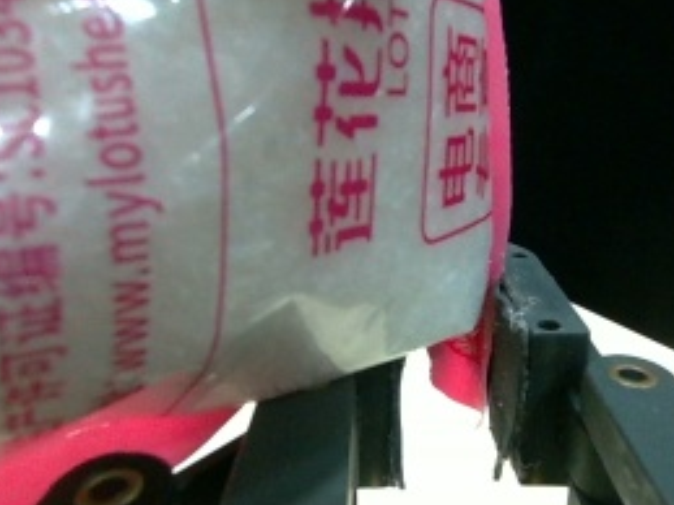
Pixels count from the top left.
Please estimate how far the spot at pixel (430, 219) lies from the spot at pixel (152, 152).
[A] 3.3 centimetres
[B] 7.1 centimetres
A

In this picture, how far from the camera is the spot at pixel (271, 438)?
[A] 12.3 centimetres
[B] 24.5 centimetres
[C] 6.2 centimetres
C

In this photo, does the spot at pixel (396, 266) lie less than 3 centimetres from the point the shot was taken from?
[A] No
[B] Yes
A

